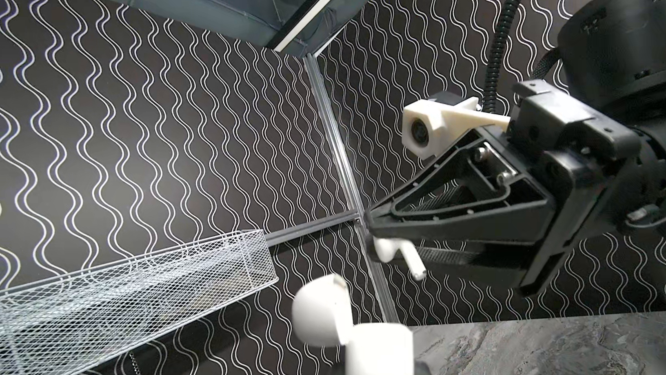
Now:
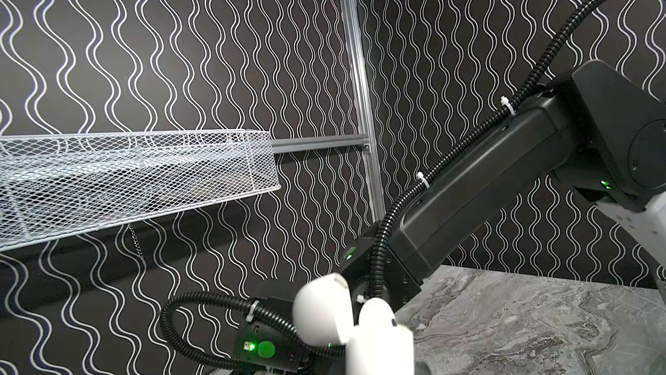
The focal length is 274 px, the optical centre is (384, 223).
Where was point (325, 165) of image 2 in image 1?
[320, 246]
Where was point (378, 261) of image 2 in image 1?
moved
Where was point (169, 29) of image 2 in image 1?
[167, 158]
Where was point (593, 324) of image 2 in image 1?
[618, 362]
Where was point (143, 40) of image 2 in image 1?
[144, 171]
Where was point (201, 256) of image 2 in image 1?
[203, 366]
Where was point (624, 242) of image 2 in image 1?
[623, 267]
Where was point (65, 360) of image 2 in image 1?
out of view
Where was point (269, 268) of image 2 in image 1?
[274, 364]
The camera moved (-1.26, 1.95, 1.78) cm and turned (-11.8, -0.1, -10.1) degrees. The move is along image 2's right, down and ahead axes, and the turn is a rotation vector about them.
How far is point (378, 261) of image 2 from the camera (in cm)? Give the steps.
Same point in image 1: it moved, so can't triangulate
Depth by eye ≈ 22.7 cm
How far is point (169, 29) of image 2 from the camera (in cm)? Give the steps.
Same point in image 1: (167, 158)
Lens distortion: small, but non-square pixels can throw off triangulation
Depth by eye ≈ 51.9 cm
